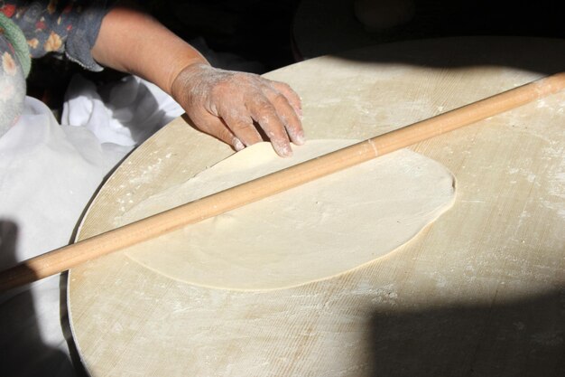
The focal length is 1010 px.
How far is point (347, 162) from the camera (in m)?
1.24
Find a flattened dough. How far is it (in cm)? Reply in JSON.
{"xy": [295, 219], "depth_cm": 120.4}
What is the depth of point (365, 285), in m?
1.11
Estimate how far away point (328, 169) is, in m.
1.23
